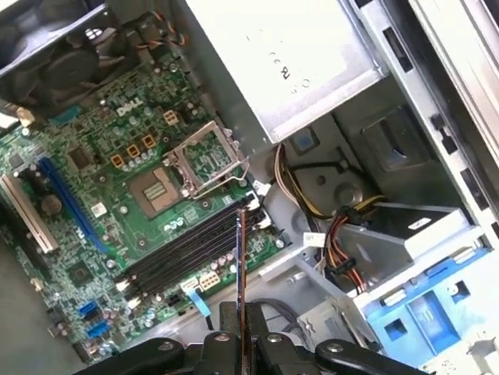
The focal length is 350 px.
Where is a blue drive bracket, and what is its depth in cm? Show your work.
Position in the image: (427, 318)
Endpoints: (421, 275), (460, 340)
Size in the image = √((460 − 421)² + (340 − 275)²) = 76 px
Real size ≈ 4.4 cm
Depth = focal length × real size / size in the image = 350 × 4.4 / 76 = 20.3 cm
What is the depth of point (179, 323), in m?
0.380
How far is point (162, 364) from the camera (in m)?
0.103
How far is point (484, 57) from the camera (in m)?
0.190
